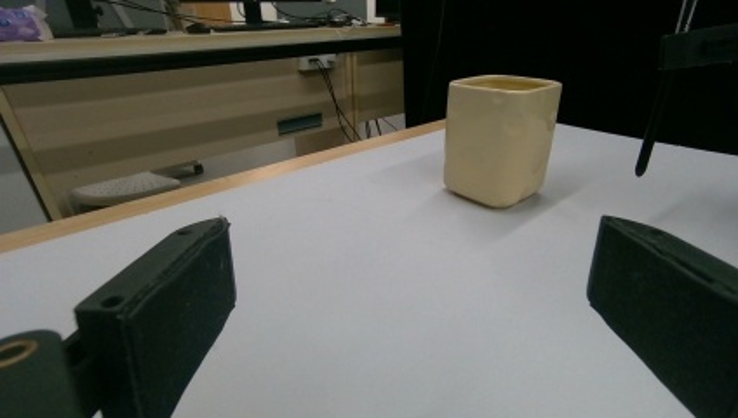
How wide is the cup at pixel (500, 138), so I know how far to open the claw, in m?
Approximately 0.096 m.
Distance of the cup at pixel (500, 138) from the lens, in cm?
Close to 32.3 cm.
